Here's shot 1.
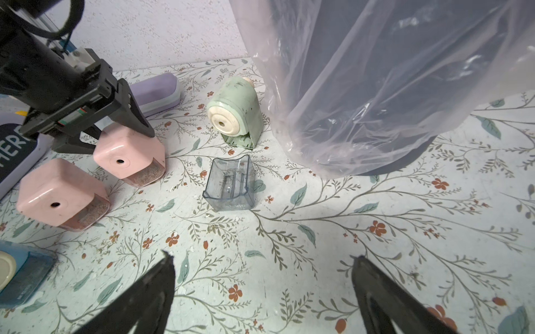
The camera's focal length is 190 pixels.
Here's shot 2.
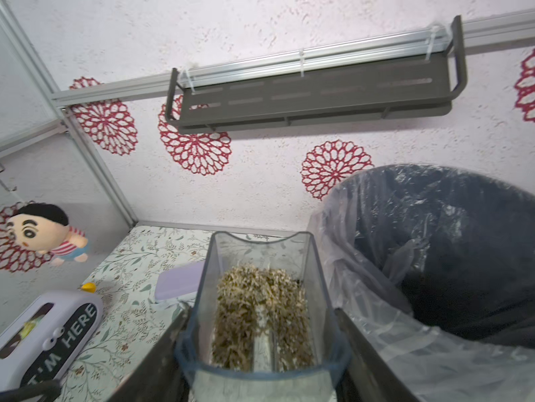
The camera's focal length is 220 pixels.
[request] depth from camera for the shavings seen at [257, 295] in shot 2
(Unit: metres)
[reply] About 0.119 m.
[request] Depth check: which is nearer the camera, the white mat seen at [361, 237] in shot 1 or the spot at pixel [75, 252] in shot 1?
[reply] The white mat seen at [361, 237] in shot 1.
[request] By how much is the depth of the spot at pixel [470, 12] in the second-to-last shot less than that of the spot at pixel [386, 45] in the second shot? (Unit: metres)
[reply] 0.273 m.
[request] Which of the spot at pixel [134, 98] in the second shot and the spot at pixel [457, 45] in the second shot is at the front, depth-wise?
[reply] The spot at pixel [457, 45] in the second shot.
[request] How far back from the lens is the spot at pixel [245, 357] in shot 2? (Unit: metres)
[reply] About 0.105 m.
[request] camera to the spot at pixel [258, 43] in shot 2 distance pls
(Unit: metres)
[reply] About 0.423 m.
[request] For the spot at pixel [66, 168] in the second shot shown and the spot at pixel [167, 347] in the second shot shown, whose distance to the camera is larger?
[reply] The spot at pixel [66, 168] in the second shot shown.
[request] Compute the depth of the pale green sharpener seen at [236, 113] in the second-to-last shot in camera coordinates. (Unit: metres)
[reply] About 0.238 m.
